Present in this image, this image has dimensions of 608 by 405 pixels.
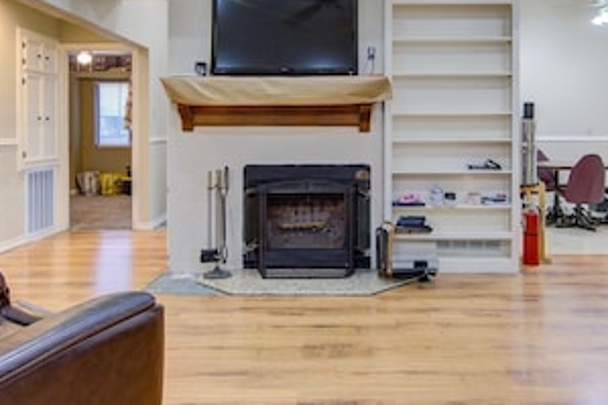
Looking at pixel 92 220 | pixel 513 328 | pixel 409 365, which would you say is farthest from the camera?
pixel 92 220

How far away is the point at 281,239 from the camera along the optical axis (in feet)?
15.2

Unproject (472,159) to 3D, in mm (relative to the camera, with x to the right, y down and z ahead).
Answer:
(1405, -352, 4801)

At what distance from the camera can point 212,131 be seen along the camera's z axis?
15.7ft

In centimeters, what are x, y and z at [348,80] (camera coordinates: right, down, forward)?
(34, -90, 436)

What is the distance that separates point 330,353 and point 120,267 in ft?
8.88

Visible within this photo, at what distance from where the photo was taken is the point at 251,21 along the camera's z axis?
4.58m

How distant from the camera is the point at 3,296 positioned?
217 centimetres

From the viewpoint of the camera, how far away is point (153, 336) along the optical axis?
1.70m

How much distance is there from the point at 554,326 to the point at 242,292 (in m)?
2.05

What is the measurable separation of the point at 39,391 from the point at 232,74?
11.3 ft

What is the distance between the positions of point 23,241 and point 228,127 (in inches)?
111

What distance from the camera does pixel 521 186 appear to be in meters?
5.00

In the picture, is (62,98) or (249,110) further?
(62,98)

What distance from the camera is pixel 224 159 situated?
189 inches

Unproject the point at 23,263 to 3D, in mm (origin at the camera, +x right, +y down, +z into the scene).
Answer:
(-2397, 525, 5291)

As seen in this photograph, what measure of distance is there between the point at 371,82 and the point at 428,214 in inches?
48.3

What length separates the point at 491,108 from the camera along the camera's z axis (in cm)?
476

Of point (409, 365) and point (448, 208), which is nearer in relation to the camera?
point (409, 365)

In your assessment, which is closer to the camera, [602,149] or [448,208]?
[448,208]

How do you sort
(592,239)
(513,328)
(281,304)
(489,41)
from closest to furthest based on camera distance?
(513,328), (281,304), (489,41), (592,239)

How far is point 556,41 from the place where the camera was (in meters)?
8.21

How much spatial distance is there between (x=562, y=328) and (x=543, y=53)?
6048 mm
